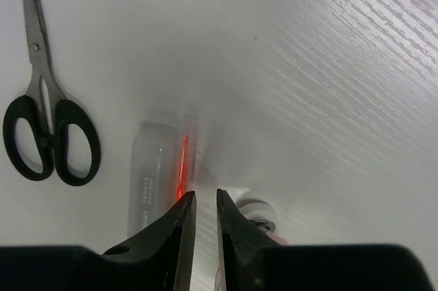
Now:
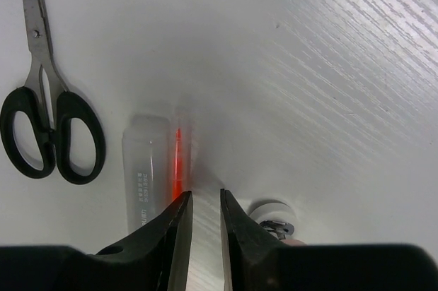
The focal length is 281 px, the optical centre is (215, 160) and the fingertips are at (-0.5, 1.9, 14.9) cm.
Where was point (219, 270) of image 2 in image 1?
[211, 269]
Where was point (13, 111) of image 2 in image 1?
[15, 118]
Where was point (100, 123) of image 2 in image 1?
[96, 129]
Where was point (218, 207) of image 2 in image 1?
[209, 207]
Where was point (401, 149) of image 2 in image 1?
[374, 150]
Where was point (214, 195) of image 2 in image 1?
[209, 195]
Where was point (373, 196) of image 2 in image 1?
[351, 196]
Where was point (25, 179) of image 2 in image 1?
[26, 181]
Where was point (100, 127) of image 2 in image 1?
[96, 132]
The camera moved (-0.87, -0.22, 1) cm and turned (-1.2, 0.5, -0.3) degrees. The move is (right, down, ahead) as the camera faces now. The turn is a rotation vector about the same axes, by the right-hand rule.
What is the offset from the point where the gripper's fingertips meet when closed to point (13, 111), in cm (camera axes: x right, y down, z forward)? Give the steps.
Match in image 1: (15, 118)
Lens distortion: small
Corrected for the turn = (15, 118) rotated by (1.2, -0.5, 0.3) degrees = (11, 111)
Disparity in x = 11 - 13 = -2 px, too small to triangulate
Depth ≈ 15.0 cm
Right of the camera ≈ -11.0 cm
Down from the camera ≈ -2.6 cm
From the fingertips = (right, down, depth) - fingertips = (-11.0, -2.6, 15.0) - (-0.5, 1.9, 14.9) = (-10.5, -4.5, 0.1) cm
Between the fingers? no
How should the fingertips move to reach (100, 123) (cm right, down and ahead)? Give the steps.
Match in image 1: (96, 129)
Lens distortion: small
Corrected for the turn = (96, 129) rotated by (1.2, -0.5, 0.3) degrees = (93, 122)
Disparity in x = 93 - 100 = -7 px, too small to triangulate
Depth ≈ 14.8 cm
Right of the camera = (x - centre x) * depth / focal length = (100 - 215) * 14.8 / 281 = -6.1 cm
Down from the camera = (y - centre y) * depth / focal length = (123 - 160) * 14.8 / 281 = -1.9 cm
From the fingertips = (right, down, depth) - fingertips = (-6.1, -1.9, 14.8) - (-0.5, 1.9, 14.9) = (-5.6, -3.8, -0.1) cm
Between the fingers? no
